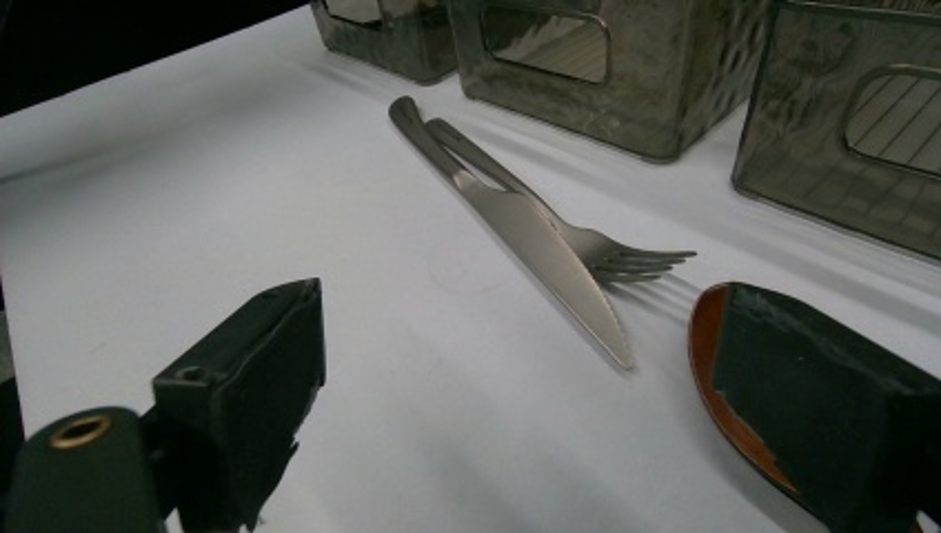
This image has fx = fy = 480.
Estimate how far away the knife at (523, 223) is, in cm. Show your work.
True span ≈ 1.9 cm
Edge pixels: (506, 240), (538, 210)
Apparent span = √((538 - 506)² + (240 - 210)²) = 44 px
Distance = focal length · true span / apparent span = 480 · 1.9 / 44 = 20.7 cm
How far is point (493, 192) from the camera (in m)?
0.224
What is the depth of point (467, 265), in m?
0.201
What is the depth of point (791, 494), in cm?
11.7
